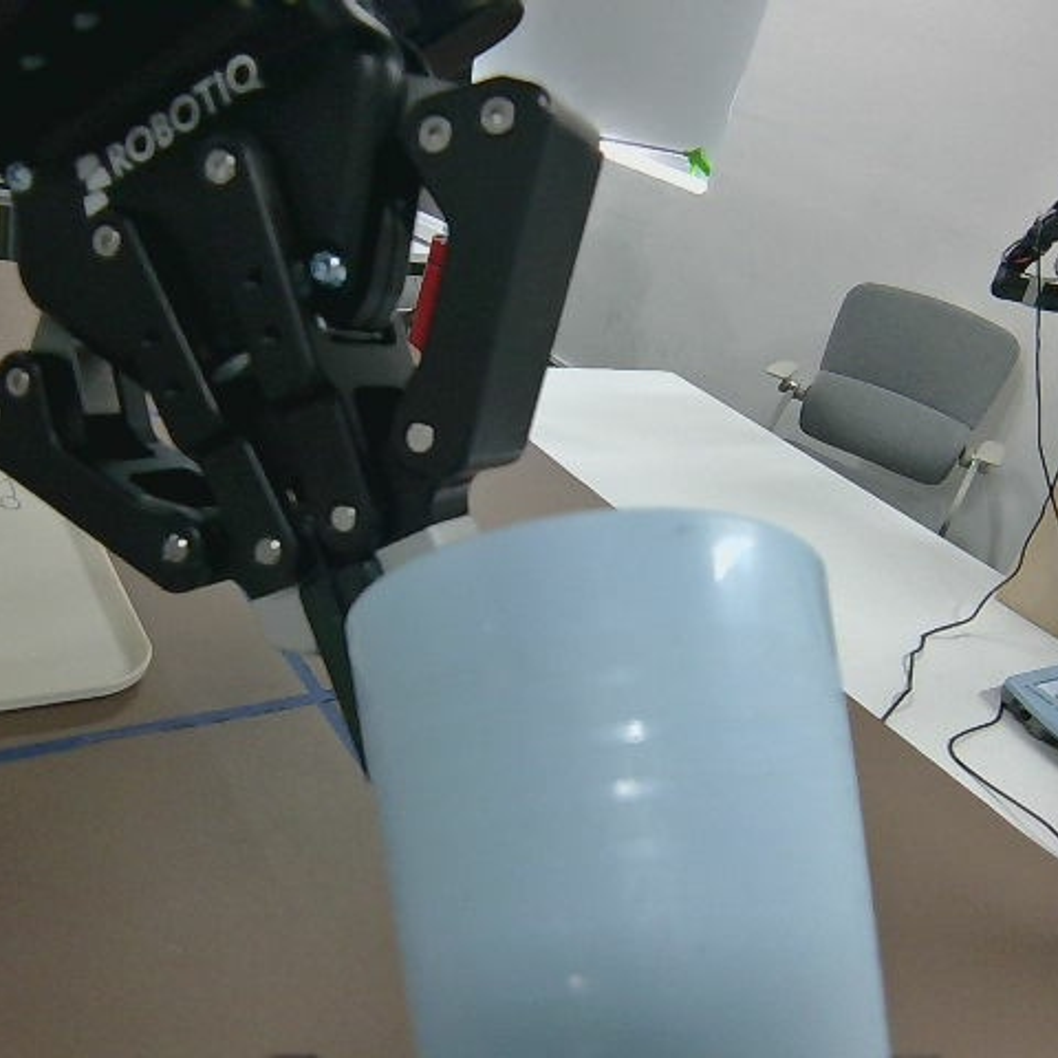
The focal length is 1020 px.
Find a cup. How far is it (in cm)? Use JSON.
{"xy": [607, 726], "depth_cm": 13.3}
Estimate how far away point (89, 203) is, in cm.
19.3
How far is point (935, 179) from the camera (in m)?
2.67
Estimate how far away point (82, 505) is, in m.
0.21
